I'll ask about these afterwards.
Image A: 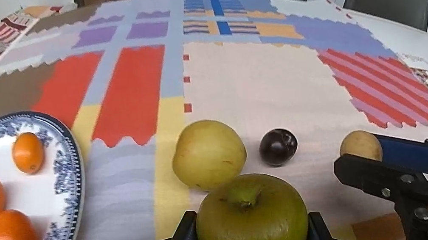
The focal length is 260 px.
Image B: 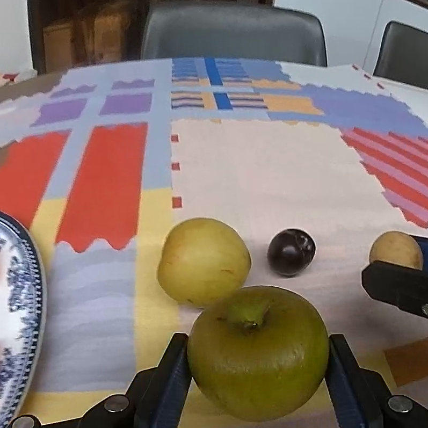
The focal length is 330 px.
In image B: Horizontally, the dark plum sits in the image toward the right.
